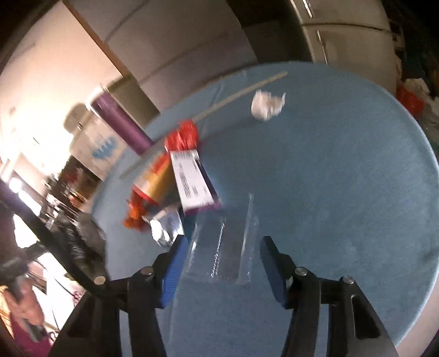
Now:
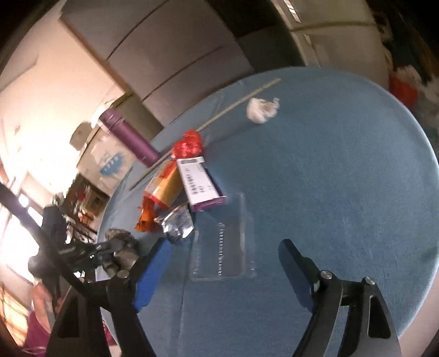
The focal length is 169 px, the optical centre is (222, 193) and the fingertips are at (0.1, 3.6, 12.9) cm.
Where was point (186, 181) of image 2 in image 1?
[178, 177]
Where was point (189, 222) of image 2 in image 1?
[178, 224]
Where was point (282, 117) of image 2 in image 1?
[287, 115]
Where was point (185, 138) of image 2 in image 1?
[180, 129]
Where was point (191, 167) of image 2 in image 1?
[184, 163]
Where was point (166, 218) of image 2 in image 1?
[155, 218]
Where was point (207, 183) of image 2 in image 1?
[200, 182]
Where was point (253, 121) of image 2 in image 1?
[256, 117]
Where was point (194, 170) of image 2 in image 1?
[187, 166]
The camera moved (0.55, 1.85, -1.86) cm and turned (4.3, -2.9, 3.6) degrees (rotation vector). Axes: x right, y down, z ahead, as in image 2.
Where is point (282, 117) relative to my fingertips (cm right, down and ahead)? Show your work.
Match in image 1: (287, 115)
Lens distortion: too large to triangulate
Depth ~ 26.8 cm
Right of the camera ~ 10.8 cm
Down from the camera ~ -13.8 cm
Offset = (right, down, depth) - fingertips = (10.8, -13.8, 26.8) - (0.1, 3.6, 12.9) = (10.7, -17.4, 13.9) cm
Is that point where the fingertips would close? no
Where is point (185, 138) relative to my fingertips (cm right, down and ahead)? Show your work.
Match in image 1: (180, 129)
Lens distortion: small
Without the rotation = (180, 129) rotated by (-4.3, 2.9, -3.6) degrees = (186, 146)
Disparity in y = 146 - 138 = 8 px, too small to triangulate
Depth ~ 31.0 cm
Right of the camera ~ -7.1 cm
Down from the camera ~ -10.8 cm
Offset = (right, down, depth) - fingertips = (-7.1, -10.8, 31.0) - (0.1, 3.6, 12.9) = (-7.2, -14.4, 18.1) cm
Is that point where the fingertips would close? no
